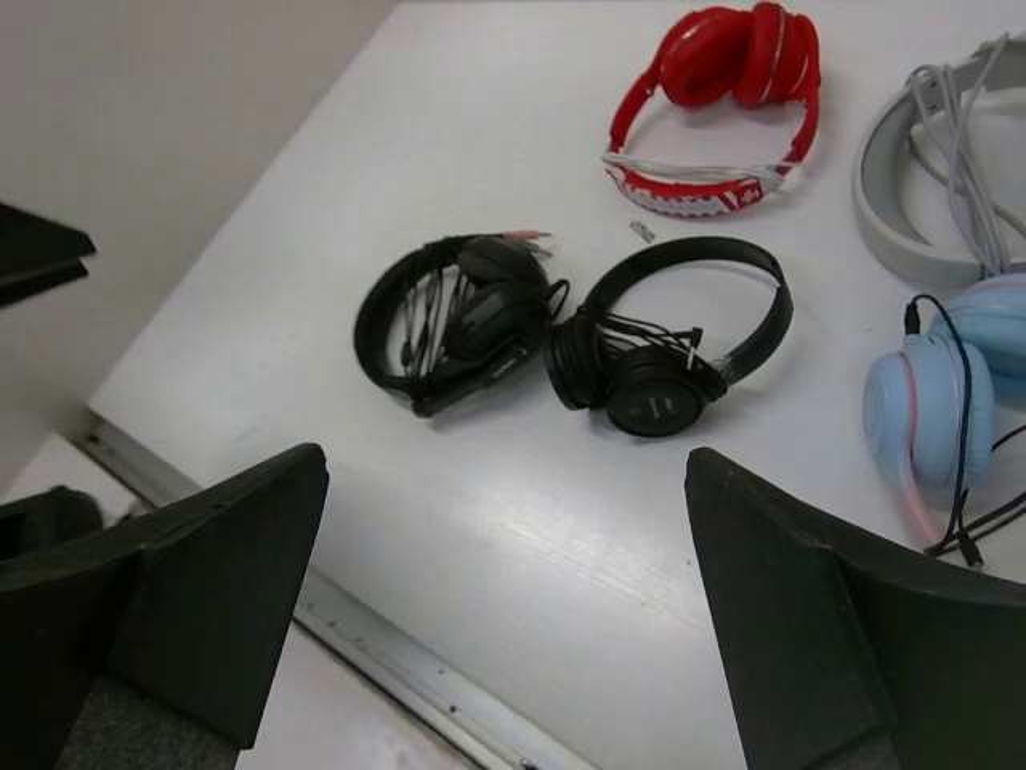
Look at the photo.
**Can the hand, opened 0.08 metres, get around the headphones near <635, 369>? Answer yes or no.**
No.

**Quick one: the padded headband near <646, 263> or the headphones near <635, 369>, which is farther out from the camera?**
The padded headband.

